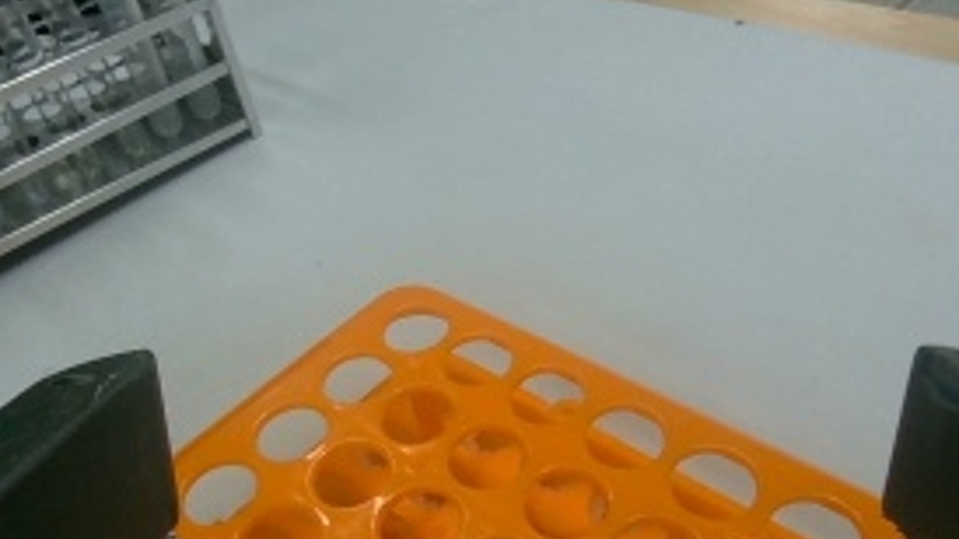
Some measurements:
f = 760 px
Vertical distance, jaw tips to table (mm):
100
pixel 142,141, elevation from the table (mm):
22
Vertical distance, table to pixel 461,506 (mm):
49
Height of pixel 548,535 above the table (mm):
46
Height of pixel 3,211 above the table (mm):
22
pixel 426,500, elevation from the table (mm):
47
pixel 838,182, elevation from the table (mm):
0
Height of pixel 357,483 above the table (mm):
46
